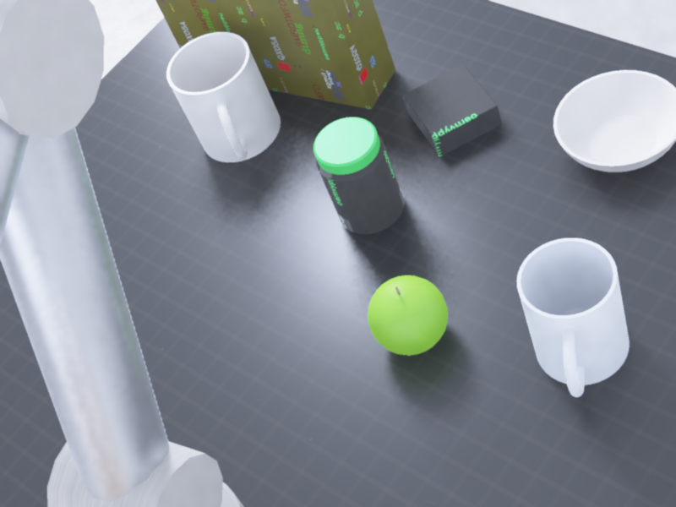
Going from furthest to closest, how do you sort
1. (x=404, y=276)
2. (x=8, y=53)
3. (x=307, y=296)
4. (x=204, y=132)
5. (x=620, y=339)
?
1. (x=204, y=132)
2. (x=307, y=296)
3. (x=404, y=276)
4. (x=620, y=339)
5. (x=8, y=53)

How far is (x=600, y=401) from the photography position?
104.5cm

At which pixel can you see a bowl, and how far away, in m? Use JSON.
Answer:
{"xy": [618, 120], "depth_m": 1.223}

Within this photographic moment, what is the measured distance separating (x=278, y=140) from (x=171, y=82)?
0.135m

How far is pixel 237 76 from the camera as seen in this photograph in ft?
4.148

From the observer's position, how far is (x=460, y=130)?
125.0 centimetres

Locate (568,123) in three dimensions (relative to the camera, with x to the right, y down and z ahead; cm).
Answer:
(22.6, -12.7, 121.7)

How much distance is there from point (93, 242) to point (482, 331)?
427 millimetres

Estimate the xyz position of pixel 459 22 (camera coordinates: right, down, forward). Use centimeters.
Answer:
(13.5, -25.7, 138.0)

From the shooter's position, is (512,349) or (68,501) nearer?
(68,501)

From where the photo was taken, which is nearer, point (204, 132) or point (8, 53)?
point (8, 53)

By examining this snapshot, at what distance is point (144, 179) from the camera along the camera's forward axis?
1.366 metres

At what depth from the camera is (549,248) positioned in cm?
103.5

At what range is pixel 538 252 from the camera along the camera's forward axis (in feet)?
3.386

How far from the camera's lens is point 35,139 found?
0.758 meters

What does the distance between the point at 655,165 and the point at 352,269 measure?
1.003 feet

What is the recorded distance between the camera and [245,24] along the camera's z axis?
131.8 centimetres

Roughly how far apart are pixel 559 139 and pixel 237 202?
1.127 ft
